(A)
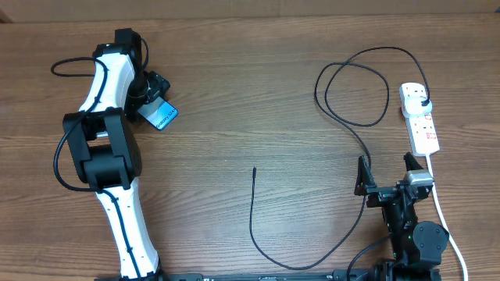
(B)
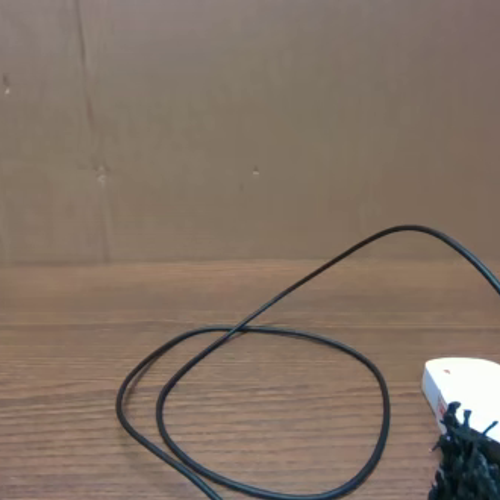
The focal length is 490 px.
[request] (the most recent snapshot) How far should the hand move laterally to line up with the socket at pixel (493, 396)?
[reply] The horizontal offset in the image from the tool tip to the socket at pixel (493, 396) is 17.3 cm right.
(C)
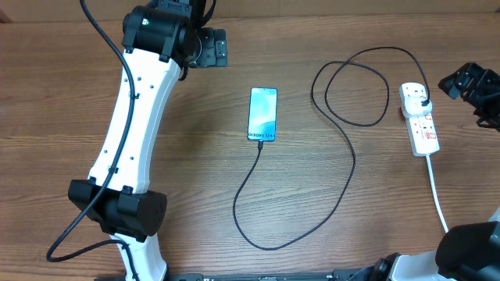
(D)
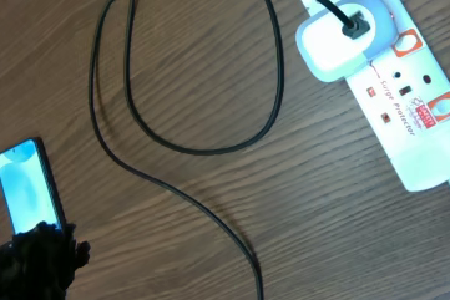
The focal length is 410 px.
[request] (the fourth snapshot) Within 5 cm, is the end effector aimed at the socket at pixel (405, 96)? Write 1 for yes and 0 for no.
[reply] 0
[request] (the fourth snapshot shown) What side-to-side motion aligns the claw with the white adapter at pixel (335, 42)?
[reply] For the fingers to line up with the white adapter at pixel (335, 42), the hand should shift 4.5 cm right.
